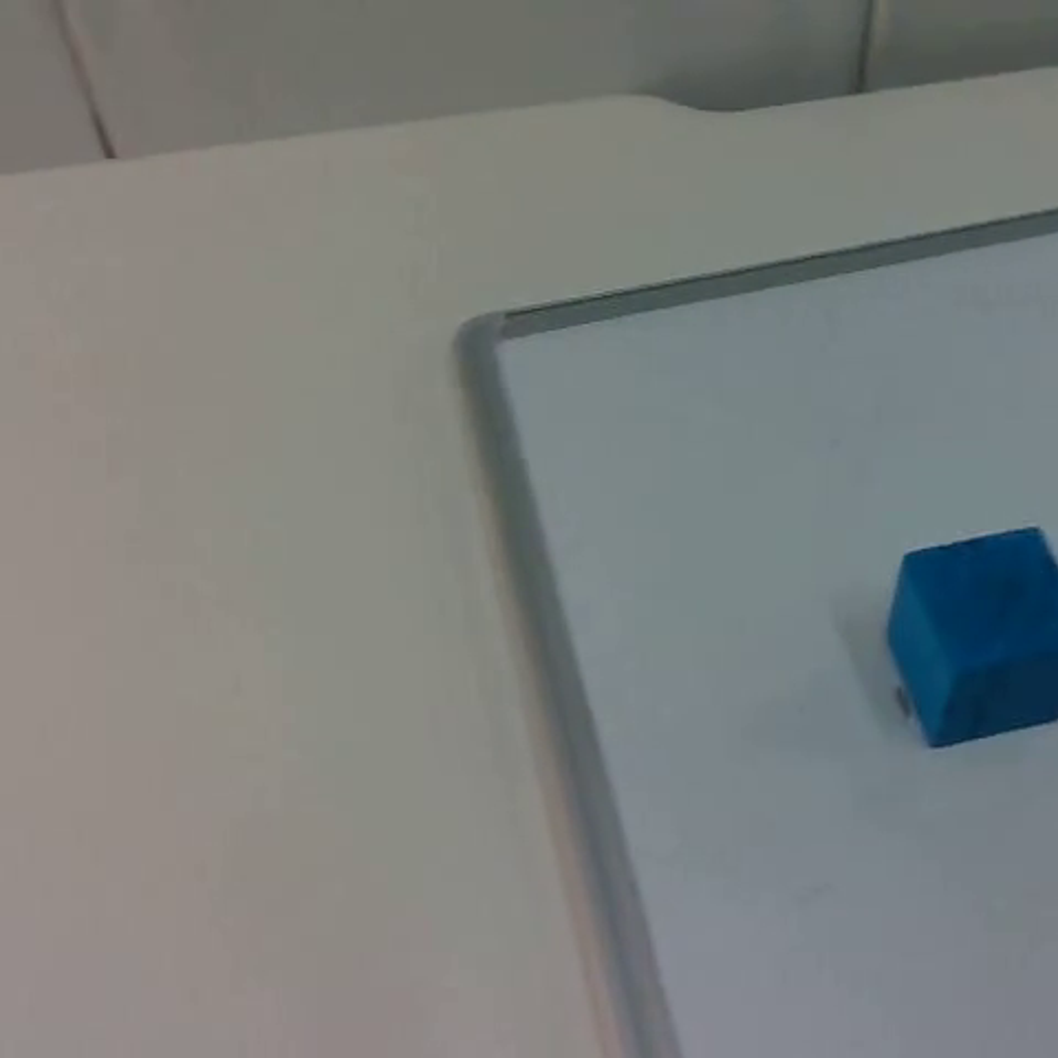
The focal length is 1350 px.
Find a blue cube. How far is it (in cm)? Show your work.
Position in the image: (992, 635)
Opposite edges: (968, 540), (1013, 731)
Size in pixels = √((1013 − 968)² + (731 − 540)²) = 196 px
Actual size ≈ 6.8 cm
Depth = focal length × actual size / size in pixels = 1350 × 6.8 / 196 = 46.8 cm
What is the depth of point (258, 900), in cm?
42.3
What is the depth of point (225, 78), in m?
0.663
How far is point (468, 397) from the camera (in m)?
0.565
